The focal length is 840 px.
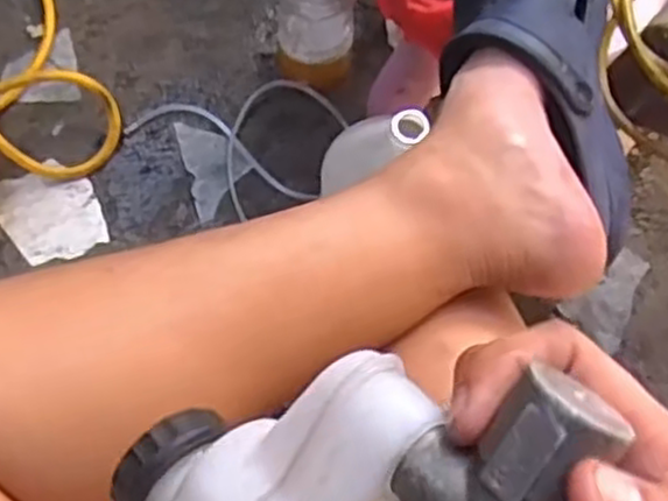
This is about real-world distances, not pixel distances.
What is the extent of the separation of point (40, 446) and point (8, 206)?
2.378ft

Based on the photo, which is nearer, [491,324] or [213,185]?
[491,324]

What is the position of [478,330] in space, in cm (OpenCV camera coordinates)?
(8.5, 4.6, 50.3)

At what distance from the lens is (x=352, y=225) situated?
0.47 meters

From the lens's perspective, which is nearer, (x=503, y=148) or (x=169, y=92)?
(x=503, y=148)

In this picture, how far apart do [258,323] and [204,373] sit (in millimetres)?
37

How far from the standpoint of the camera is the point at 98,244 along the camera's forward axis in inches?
41.90

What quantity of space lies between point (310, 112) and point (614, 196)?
65.2 centimetres

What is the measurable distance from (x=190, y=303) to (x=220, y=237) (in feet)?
0.14

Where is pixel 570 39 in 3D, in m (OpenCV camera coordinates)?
(0.155, -0.139, 0.547)

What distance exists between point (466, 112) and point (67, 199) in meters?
0.71

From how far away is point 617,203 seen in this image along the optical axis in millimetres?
533

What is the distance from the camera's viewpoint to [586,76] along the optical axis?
1.753ft

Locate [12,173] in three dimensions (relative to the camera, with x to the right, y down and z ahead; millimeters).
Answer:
(-426, -102, 1083)

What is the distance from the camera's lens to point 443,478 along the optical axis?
239 millimetres

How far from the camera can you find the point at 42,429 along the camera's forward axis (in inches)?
16.02

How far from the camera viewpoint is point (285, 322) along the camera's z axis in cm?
44.4

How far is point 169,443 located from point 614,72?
0.64m

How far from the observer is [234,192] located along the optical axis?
1100 mm

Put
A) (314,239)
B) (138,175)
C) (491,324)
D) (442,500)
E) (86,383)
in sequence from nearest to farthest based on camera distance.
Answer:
(442,500) < (86,383) < (314,239) < (491,324) < (138,175)

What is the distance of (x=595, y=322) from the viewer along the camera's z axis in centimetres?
107.0

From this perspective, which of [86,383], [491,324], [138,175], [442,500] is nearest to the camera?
[442,500]

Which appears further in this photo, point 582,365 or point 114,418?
point 114,418
